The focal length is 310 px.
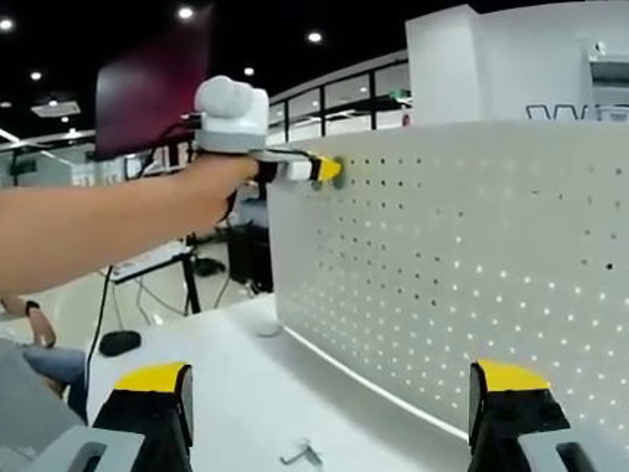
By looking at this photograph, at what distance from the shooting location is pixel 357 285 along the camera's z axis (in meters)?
0.424

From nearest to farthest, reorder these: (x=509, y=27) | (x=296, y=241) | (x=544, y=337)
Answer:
(x=544, y=337), (x=296, y=241), (x=509, y=27)

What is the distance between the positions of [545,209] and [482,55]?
8.988 feet

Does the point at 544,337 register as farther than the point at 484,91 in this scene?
No

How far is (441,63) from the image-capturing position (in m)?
2.282

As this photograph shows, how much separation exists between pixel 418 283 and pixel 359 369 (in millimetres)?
202

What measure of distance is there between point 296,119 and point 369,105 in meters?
1.706

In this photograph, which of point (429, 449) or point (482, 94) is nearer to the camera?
point (429, 449)

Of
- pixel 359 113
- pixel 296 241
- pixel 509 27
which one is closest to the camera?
pixel 296 241

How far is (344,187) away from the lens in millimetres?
411

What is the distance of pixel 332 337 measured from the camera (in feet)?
1.626

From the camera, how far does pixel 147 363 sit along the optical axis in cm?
49.0

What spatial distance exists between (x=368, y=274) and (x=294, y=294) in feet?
0.691

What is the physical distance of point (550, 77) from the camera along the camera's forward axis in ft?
5.675

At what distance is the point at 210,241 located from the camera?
184.86 inches

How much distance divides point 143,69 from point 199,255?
3.610m

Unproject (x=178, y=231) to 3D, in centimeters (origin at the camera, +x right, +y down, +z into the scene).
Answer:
(-13.1, -0.3, 28.1)

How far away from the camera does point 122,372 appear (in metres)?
0.451

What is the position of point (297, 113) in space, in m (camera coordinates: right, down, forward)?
(-0.316, -2.155, 5.208)

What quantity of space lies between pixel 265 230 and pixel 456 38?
2469 millimetres

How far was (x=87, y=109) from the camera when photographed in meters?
4.231

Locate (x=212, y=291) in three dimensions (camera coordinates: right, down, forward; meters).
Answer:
(-0.985, 0.541, 2.855)

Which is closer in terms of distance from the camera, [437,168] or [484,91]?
[437,168]
